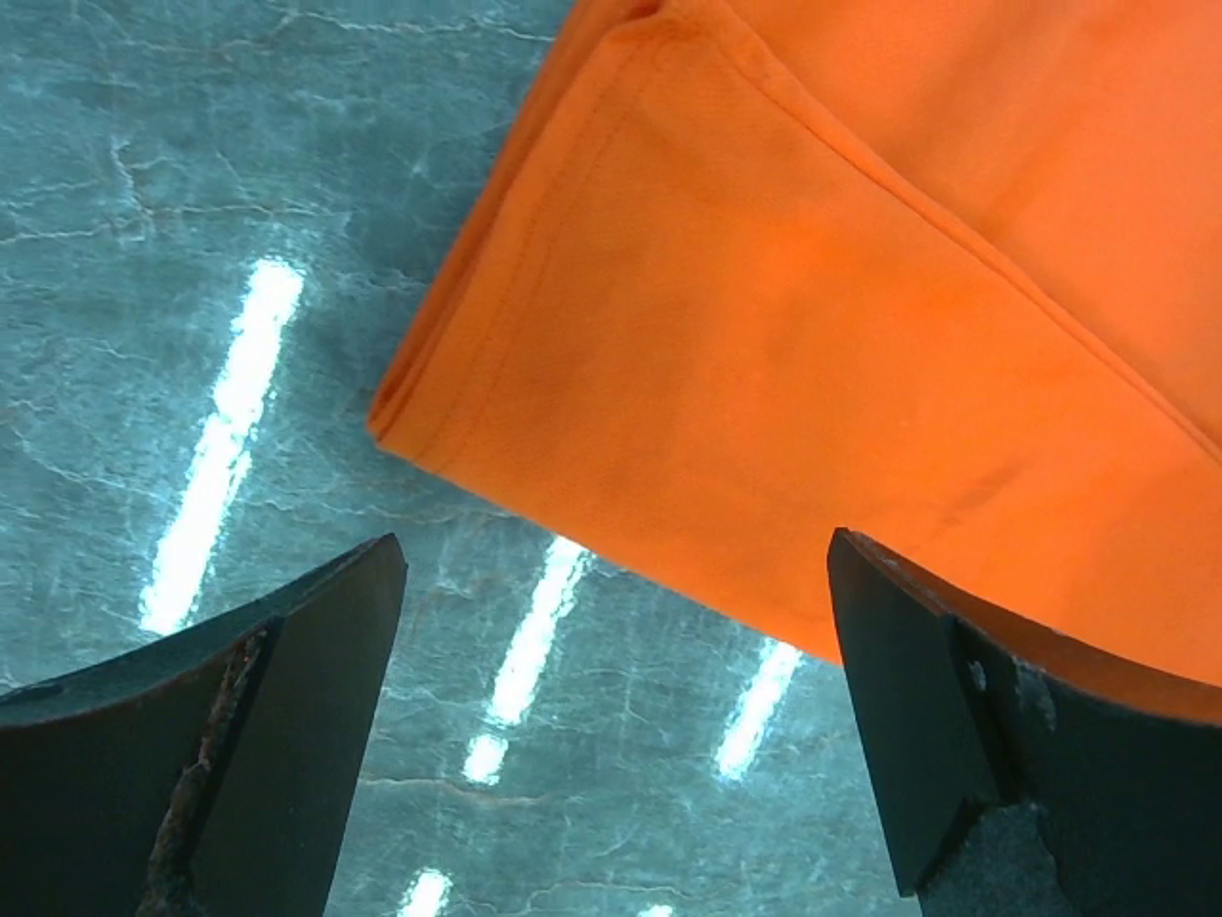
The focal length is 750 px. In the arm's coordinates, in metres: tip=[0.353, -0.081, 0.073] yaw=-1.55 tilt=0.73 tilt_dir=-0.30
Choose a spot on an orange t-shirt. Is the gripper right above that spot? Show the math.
Orange t-shirt: pixel (799, 268)
Spot straight below the gripper: (563, 496)
Error right in the image ≈ 0.068 m
Error up in the image ≈ 0.060 m
Image right, in the arm's axes = (cos(yaw), sin(yaw)) = (cos(-1.55), sin(-1.55)) = (0.021, -1.000)
Image up, in the arm's axes = (-sin(yaw), cos(yaw)) = (1.000, 0.021)
Move = error right · image right + error up · image up = 0.068 · (0.021, -1.000) + 0.060 · (1.000, 0.021) = (0.061, -0.067) m
Goal = tip + move = (0.353, -0.081) + (0.061, -0.067) = (0.414, -0.148) m
Distance to move = √(0.061² + (-0.067)²) = 0.091 m
Lined up (within 0.02 m)? 0.091 ≥ 0.02, so no
